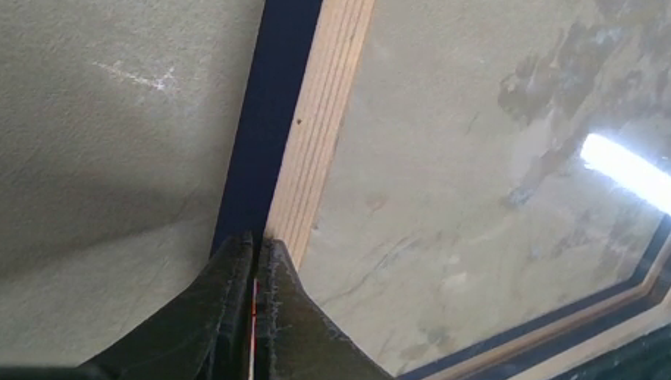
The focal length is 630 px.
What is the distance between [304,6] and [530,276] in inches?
8.57

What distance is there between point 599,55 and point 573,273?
5.45 inches

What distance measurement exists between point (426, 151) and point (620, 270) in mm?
234

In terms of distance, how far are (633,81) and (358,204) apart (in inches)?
5.83

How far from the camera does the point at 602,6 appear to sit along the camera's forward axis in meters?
0.224

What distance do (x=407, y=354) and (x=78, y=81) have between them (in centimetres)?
19.0

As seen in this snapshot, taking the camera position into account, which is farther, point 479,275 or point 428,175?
point 479,275

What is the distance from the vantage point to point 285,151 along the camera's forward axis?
0.138 m

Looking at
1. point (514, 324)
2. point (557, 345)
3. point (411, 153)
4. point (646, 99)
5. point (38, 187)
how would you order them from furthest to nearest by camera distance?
point (557, 345) → point (514, 324) → point (646, 99) → point (411, 153) → point (38, 187)

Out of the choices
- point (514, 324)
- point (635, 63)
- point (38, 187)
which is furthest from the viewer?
point (514, 324)

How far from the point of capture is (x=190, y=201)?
0.499 ft

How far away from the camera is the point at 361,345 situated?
0.788 feet

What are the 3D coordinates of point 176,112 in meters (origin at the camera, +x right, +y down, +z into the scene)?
(-0.035, -0.017, 0.136)

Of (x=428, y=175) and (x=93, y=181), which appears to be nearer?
(x=93, y=181)

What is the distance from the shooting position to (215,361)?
8.0 cm

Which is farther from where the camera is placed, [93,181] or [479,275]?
[479,275]

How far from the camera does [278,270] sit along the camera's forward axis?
0.389 feet

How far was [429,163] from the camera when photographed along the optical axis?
0.678 feet

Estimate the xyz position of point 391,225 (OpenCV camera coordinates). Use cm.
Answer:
(1.8, 1.1, 21.1)

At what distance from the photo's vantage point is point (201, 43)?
13.1 centimetres

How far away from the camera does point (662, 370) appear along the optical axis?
550 mm

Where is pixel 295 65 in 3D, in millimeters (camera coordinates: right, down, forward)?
(-9, -26, 132)

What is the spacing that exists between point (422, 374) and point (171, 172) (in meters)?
0.182
